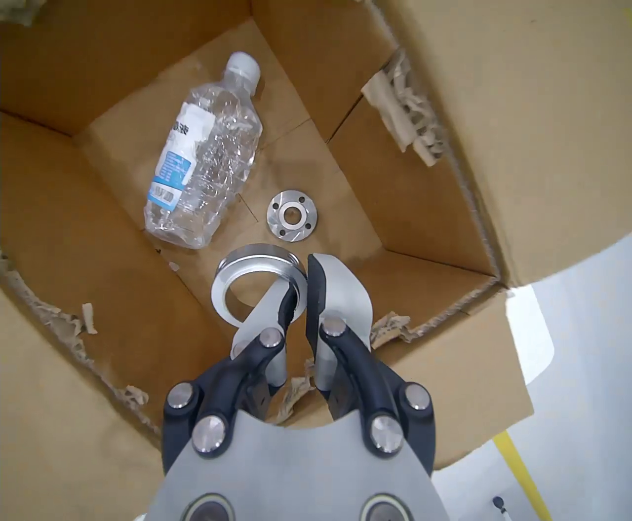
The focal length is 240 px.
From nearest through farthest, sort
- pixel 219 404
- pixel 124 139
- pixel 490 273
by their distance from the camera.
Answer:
pixel 219 404 → pixel 490 273 → pixel 124 139

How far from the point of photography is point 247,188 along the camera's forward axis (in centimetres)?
26.5

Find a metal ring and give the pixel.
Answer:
(256,256)

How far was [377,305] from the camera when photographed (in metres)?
0.205

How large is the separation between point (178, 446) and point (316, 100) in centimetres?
25.5

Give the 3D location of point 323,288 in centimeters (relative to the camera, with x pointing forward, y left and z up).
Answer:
(9.7, -0.5, -1.2)

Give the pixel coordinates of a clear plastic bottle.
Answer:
[202,152]

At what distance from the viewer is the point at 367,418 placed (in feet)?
0.199

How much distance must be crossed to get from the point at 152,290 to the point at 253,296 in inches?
4.18

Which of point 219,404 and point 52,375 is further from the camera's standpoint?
point 52,375

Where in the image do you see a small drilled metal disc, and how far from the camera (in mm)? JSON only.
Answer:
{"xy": [272, 217], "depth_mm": 270}

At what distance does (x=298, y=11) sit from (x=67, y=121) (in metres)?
0.233

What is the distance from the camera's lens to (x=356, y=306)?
92 millimetres

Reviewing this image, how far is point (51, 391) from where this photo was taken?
0.118 m

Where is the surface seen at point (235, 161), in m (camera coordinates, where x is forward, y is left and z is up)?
(0.226, 0.073, 0.094)

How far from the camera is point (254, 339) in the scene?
8.6 centimetres

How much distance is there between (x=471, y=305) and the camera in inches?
6.18

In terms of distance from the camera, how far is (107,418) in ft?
0.421

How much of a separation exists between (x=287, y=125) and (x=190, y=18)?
0.121 meters

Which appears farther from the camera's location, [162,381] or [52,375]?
[162,381]
